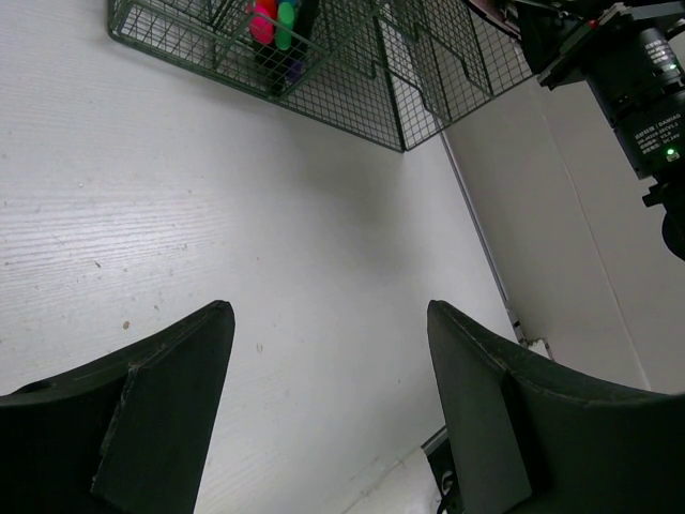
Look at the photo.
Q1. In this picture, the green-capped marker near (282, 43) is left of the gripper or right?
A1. Left, I think.

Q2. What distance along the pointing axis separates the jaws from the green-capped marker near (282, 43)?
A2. About 317 mm.

